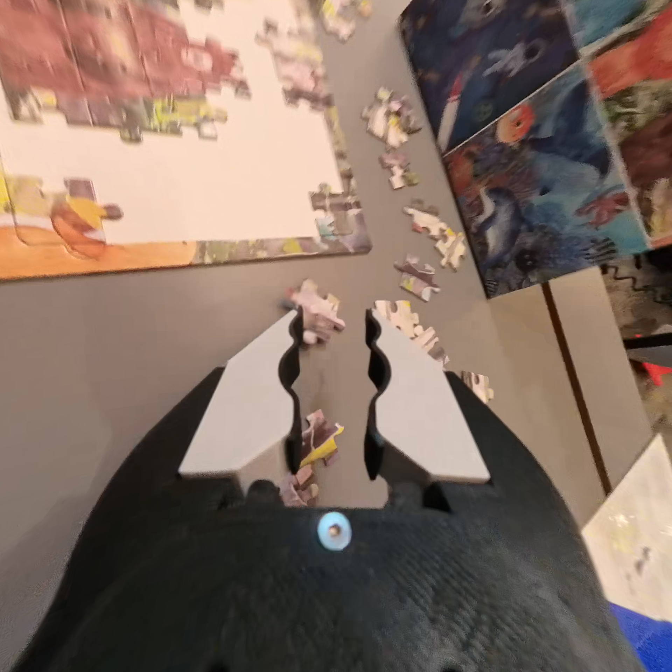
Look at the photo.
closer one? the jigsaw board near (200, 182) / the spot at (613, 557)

The jigsaw board near (200, 182).

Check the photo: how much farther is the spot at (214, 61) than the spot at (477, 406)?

Around 108 mm.

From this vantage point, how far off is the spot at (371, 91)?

Around 256 mm.

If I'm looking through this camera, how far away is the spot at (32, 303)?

Around 128 mm.

